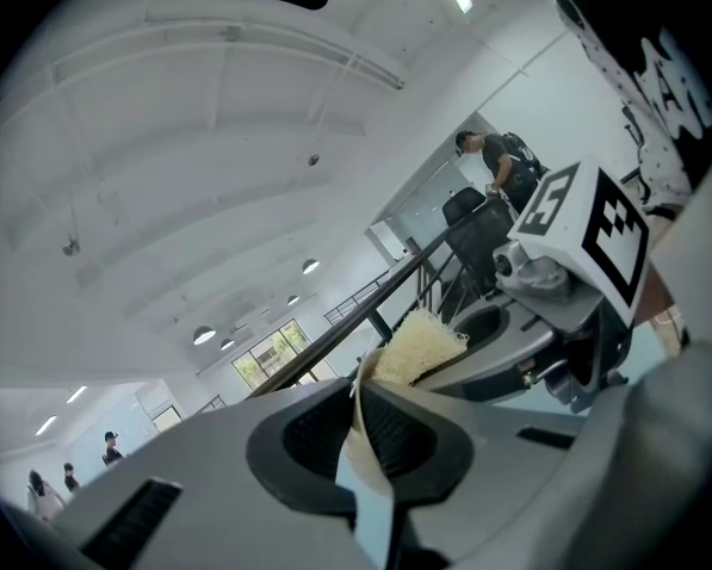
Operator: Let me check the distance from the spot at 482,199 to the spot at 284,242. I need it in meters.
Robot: 4.902 m.
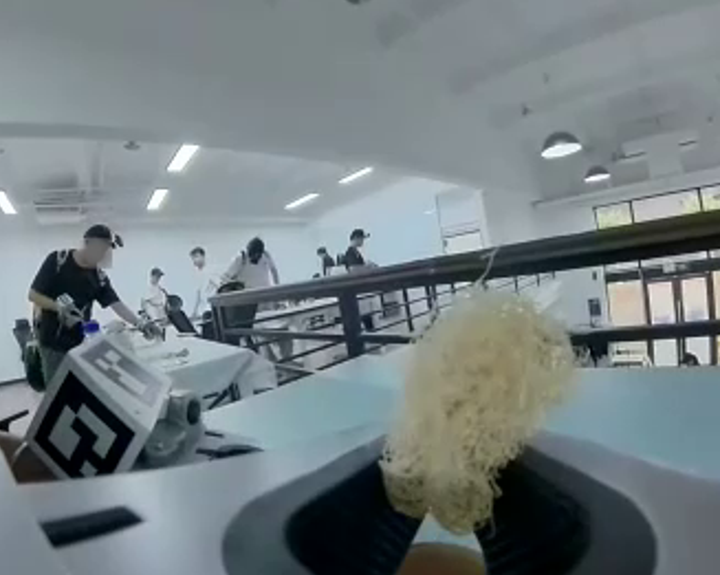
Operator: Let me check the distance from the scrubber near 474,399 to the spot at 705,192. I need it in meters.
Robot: 7.175 m.
